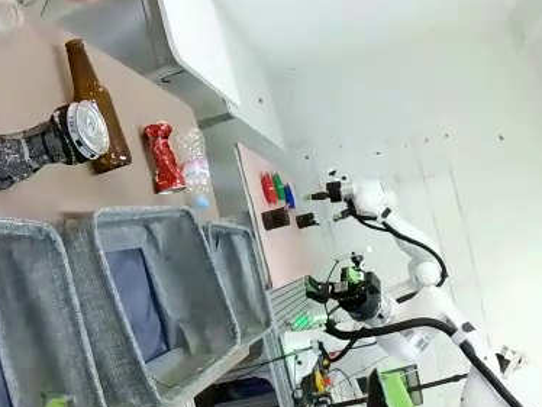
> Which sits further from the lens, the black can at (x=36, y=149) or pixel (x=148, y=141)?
Pixel (x=148, y=141)
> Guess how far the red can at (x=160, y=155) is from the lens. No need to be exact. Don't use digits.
Eighty-eight centimetres
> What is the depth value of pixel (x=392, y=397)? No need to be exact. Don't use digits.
Twelve centimetres
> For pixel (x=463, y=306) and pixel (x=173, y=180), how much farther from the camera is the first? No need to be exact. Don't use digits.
Two hundred fifty-four centimetres
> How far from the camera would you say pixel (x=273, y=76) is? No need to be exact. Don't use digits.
Three hundred eighty-three centimetres
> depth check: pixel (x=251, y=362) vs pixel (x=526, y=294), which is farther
Pixel (x=526, y=294)
